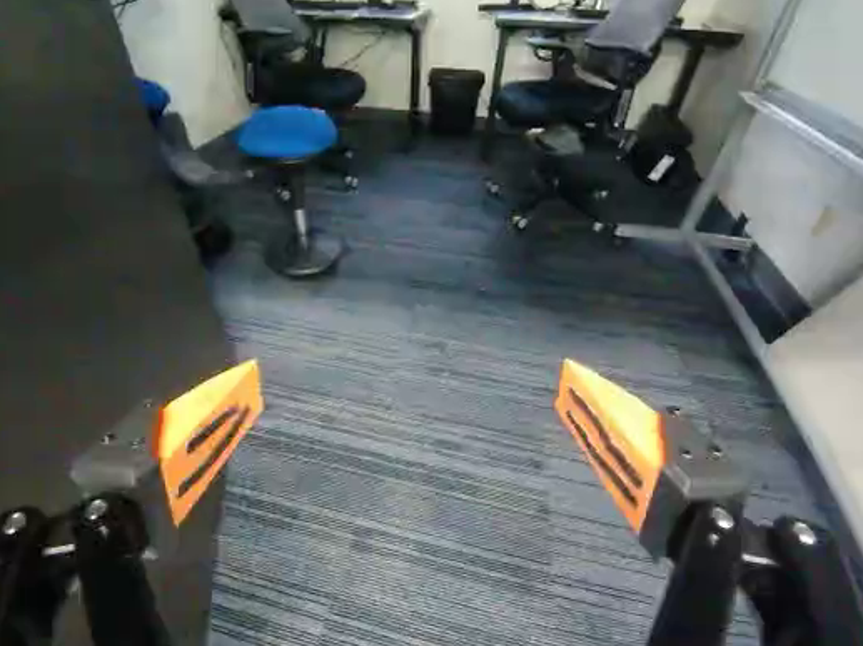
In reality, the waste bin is one foot wide.
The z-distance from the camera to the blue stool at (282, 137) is four feet.
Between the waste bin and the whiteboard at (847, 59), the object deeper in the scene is the waste bin.
